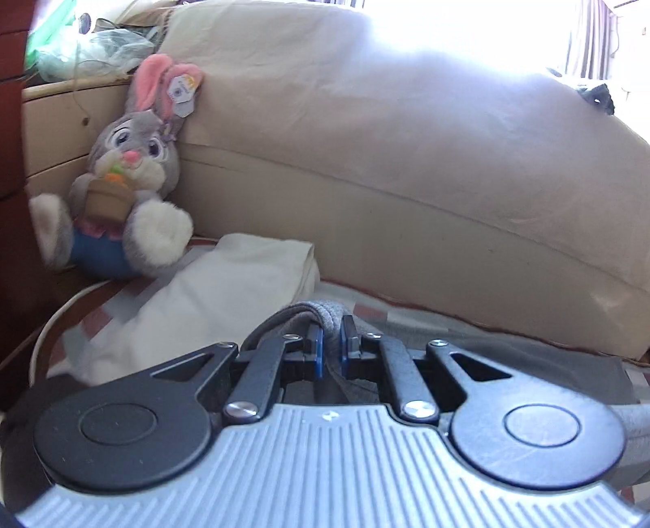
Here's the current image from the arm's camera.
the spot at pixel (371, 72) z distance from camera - 18.4 inches
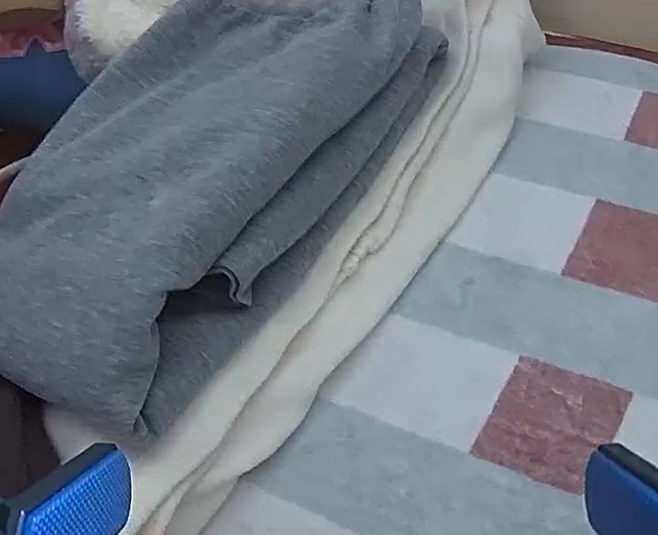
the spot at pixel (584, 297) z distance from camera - 16.9 inches
